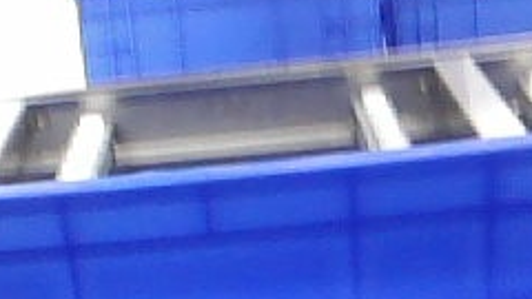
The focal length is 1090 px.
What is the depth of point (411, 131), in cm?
117.9
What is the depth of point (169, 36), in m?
1.598
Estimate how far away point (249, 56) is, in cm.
160.2
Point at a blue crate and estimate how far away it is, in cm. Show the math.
Position in the image: (260, 21)
Opposite edges: (84, 39), (377, 9)
Apparent span = √((377 − 84)² + (39 − 9)²) = 295 px
Physical span ≈ 42.8 cm
Depth = focal length × physical span ÷ apparent span = 1090 × 42.8 ÷ 295 = 158.1 cm
